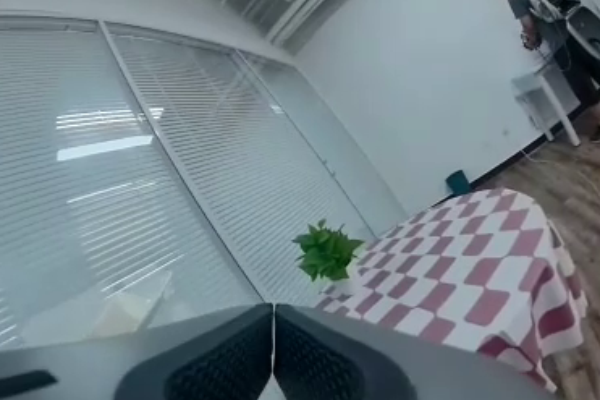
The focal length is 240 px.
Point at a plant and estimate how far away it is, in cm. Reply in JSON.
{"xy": [330, 250], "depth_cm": 68.6}
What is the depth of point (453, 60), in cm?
205.2
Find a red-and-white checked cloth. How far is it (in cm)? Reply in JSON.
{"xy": [477, 272], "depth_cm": 42.3}
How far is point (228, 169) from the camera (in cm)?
105.0
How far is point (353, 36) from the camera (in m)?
2.487
